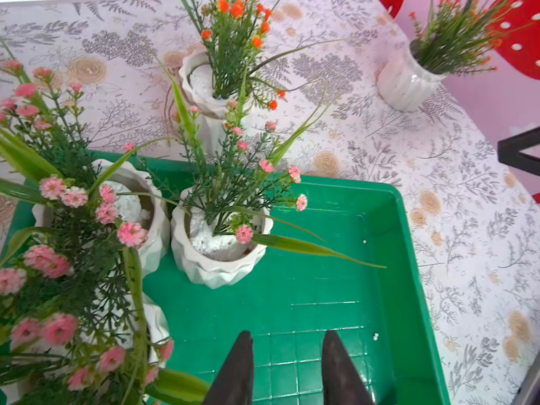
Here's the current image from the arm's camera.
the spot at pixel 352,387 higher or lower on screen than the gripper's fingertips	Lower.
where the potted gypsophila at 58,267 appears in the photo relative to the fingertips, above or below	Above.
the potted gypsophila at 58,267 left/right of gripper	Left.
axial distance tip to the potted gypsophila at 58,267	0.042 m.
